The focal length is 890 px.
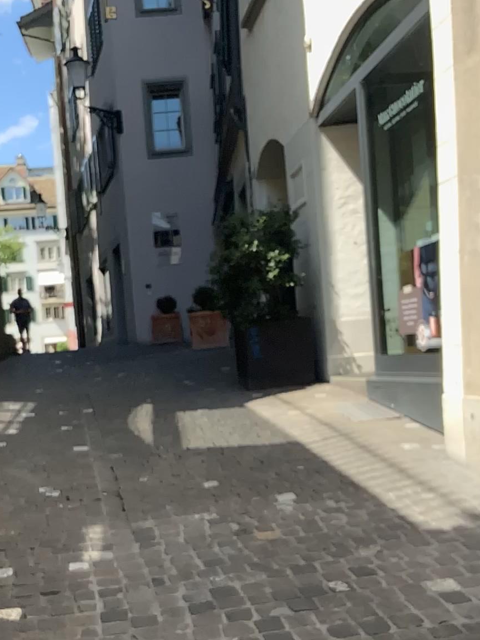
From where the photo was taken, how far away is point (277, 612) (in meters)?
3.13

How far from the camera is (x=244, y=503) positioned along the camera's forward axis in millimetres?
4394

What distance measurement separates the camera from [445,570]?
11.2 feet

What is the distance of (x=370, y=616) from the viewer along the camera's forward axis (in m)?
3.05

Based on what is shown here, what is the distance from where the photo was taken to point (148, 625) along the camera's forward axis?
3.07 meters

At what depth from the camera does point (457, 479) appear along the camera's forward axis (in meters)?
4.51

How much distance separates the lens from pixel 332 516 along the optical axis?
4.11 m
